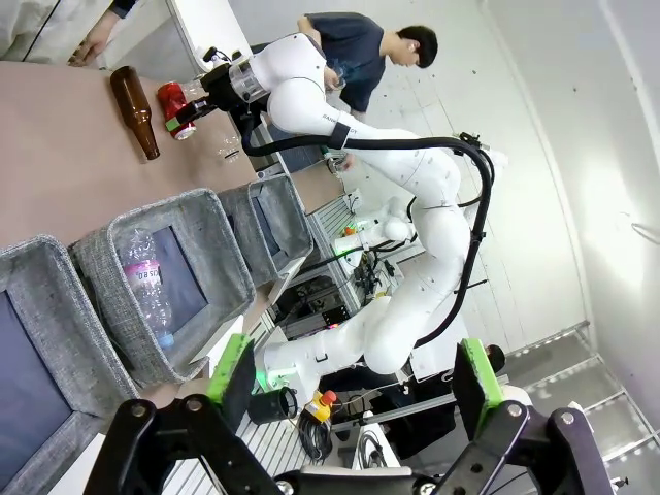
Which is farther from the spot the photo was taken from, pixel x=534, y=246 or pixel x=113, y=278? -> pixel x=534, y=246
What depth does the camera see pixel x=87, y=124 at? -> 0.50 m
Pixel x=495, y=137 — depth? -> 2.92 m
